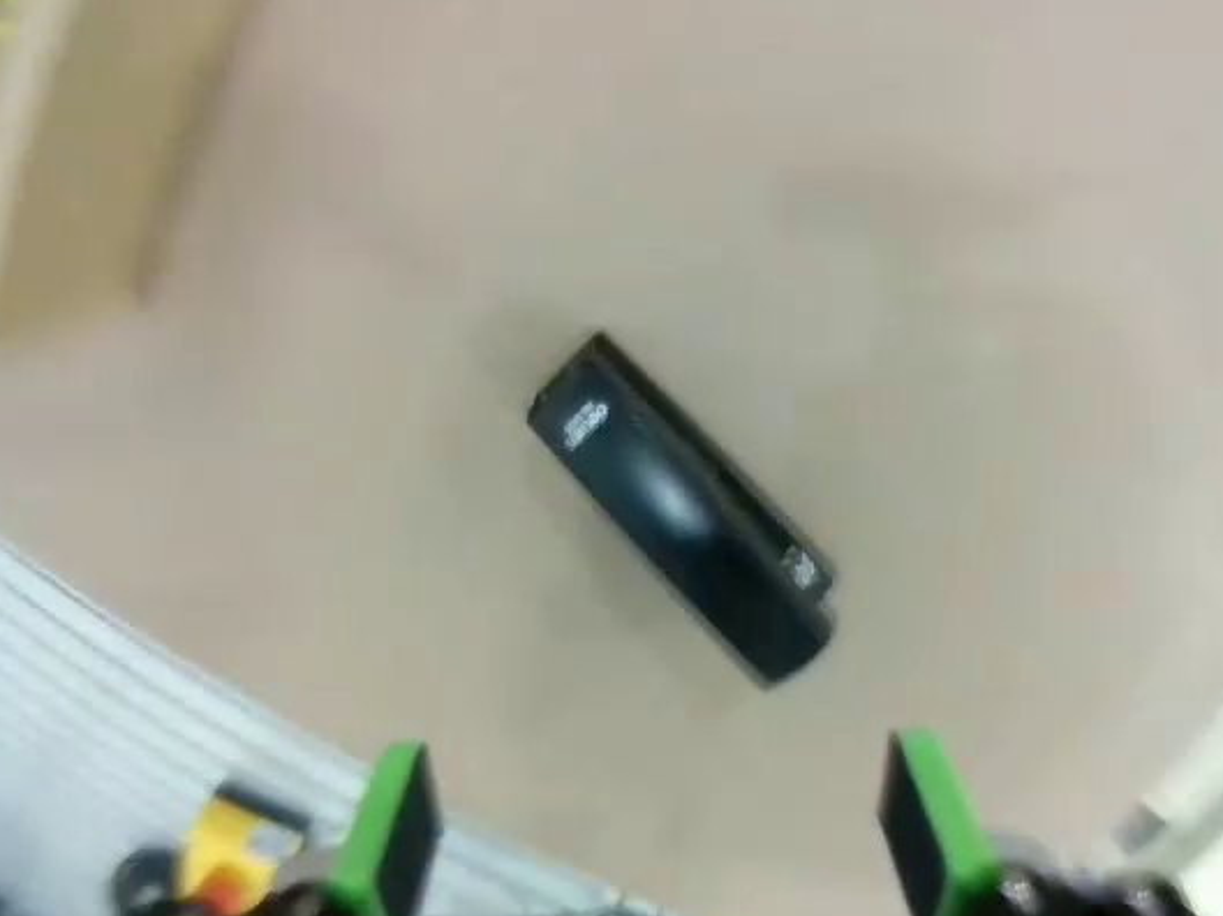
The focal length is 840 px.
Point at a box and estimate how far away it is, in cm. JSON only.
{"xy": [47, 151], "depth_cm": 17.7}
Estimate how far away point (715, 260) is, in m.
0.257
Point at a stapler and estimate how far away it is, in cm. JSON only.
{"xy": [683, 510], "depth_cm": 24.2}
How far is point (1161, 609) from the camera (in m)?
0.296
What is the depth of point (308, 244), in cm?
25.9
